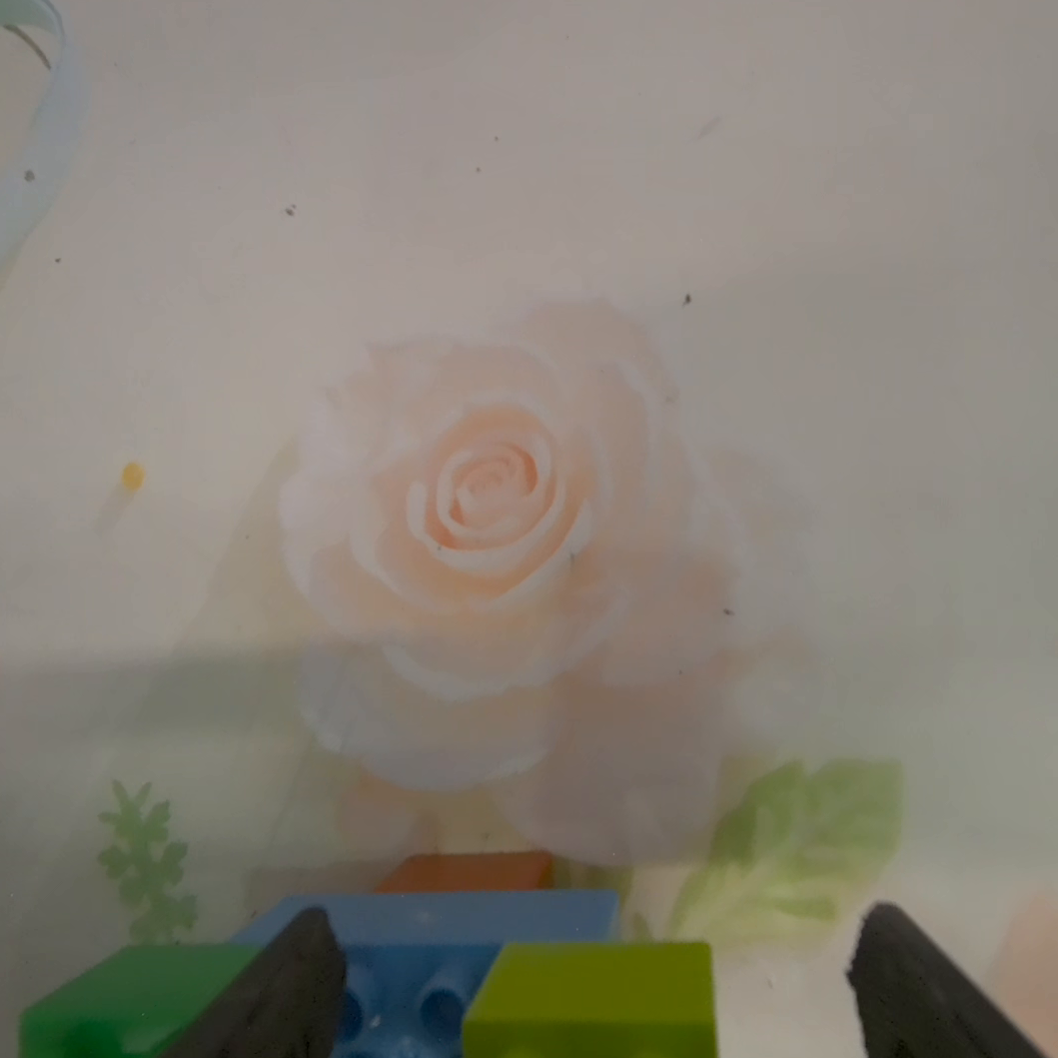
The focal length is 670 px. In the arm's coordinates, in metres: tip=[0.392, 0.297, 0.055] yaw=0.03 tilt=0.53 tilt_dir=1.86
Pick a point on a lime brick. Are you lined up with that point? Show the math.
Lime brick: pixel (588, 1022)
Where the gripper would land: (600, 932)
Offset right in the image ≈ 0.001 m
Offset up in the image ≈ -0.001 m
Image right, in the arm's axes = (cos(yaw), sin(yaw)) = (cos(0.03), sin(0.03)) = (1.000, 0.030)
Image up, in the arm's axes = (-sin(yaw), cos(yaw)) = (-0.030, 1.000)
Move = offset right × image right + offset up × image up = 0.001 × (1.000, 0.030) + (-0.001) × (-0.030, 1.000) = (0.001, -0.001) m
Goal = tip + move = (0.392, 0.297) + (0.001, -0.001) = (0.393, 0.296) m
Length of the move = √(0.001² + (-0.001)²) = 0.001 m
Lined up (within 0.02 m)? 0.001 < 0.02, so yes
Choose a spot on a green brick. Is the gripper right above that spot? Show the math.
Green brick: pixel (110, 1014)
Where the gripper would land: (600, 932)
Offset right in the image ≈ -0.066 m
Offset up in the image ≈ -0.009 m
Image right, in the arm's axes = (cos(yaw), sin(yaw)) = (cos(0.03), sin(0.03)) = (1.000, 0.030)
Image up, in the arm's axes = (-sin(yaw), cos(yaw)) = (-0.030, 1.000)
Move = offset right × image right + offset up × image up = -0.066 × (1.000, 0.030) + (-0.009) × (-0.030, 1.000) = (-0.066, -0.011) m
Goal = tip + move = (0.392, 0.297) + (-0.066, -0.011) = (0.326, 0.286) m
Length of the move = √((-0.066)² + (-0.011)²) = 0.067 m
Lined up (within 0.02 m)? 0.067 ≥ 0.02, so no
